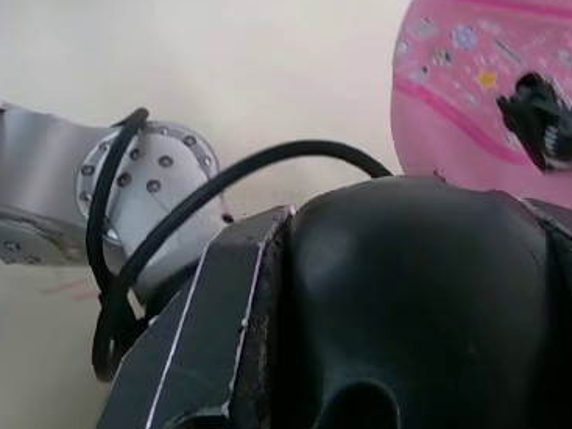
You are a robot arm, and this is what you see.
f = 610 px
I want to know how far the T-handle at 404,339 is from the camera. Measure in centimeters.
6.7 cm

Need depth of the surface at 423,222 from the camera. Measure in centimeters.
7.5 cm

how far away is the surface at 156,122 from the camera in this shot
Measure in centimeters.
27.0 cm

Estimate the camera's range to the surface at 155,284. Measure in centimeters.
23.8 cm

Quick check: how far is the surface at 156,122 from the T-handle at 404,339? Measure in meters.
0.221 m

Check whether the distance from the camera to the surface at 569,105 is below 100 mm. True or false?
false

